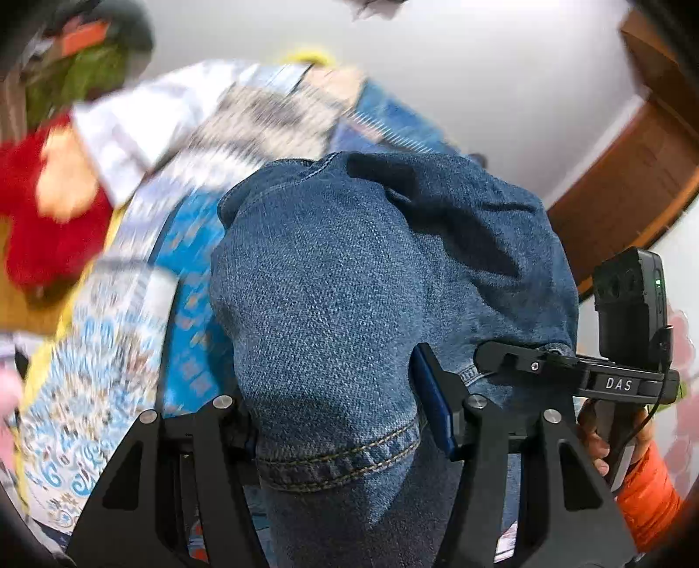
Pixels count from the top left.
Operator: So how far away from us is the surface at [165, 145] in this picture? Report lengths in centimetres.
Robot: 29.5 centimetres.
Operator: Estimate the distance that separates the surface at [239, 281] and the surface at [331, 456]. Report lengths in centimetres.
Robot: They're about 6.2 centimetres apart.
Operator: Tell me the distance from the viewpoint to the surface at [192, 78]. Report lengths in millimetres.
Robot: That's 379 millimetres.
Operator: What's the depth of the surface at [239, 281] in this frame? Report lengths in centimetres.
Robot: Looks like 8.6 centimetres.
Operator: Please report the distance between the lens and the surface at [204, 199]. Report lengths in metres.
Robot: About 0.263 metres.
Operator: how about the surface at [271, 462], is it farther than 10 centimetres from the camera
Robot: no
